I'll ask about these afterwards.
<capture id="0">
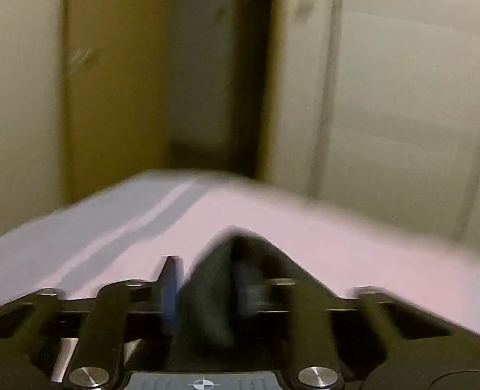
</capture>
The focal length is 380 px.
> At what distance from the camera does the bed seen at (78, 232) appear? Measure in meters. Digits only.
1.02
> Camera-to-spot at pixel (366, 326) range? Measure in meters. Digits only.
0.08
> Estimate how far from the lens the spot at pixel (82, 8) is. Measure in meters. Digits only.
1.85
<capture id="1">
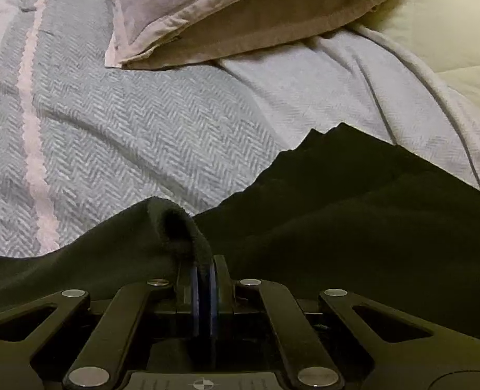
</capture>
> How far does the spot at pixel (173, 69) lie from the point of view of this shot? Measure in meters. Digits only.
0.44
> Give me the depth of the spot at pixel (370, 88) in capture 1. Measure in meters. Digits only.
0.44
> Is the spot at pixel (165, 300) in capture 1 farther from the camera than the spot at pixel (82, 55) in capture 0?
No
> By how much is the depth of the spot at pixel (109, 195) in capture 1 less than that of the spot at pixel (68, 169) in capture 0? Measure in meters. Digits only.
1.92
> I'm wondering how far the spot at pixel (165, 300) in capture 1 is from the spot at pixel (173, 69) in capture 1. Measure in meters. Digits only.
0.39
